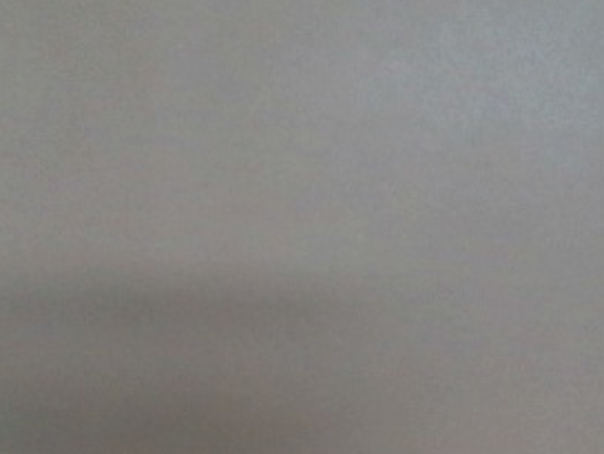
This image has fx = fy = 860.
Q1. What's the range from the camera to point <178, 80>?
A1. about 603 millimeters

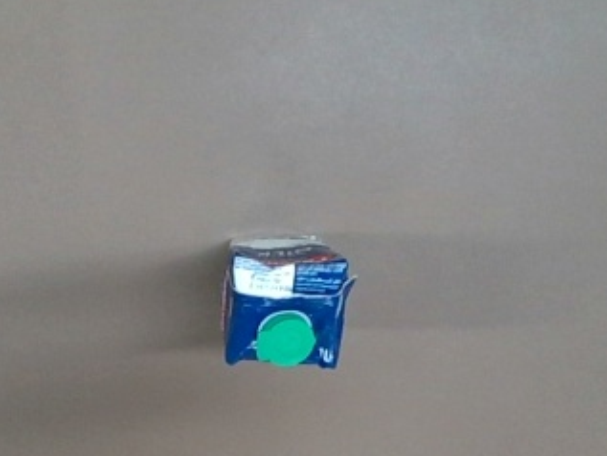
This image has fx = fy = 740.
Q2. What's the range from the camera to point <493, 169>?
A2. about 621 millimeters

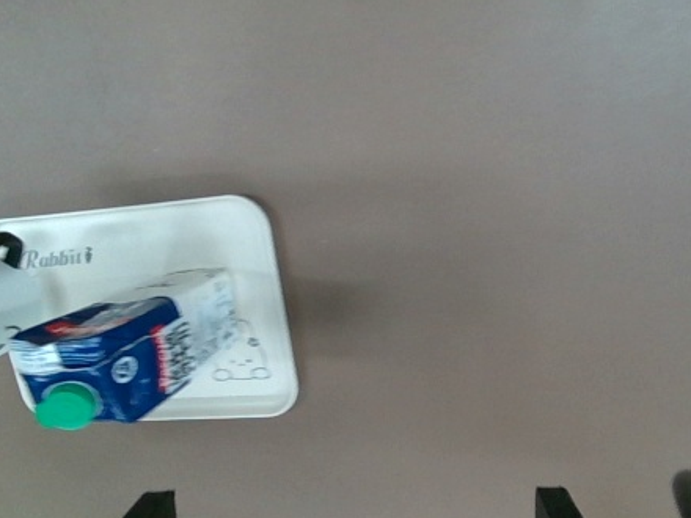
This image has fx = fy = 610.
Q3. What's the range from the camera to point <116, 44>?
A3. about 550 millimeters

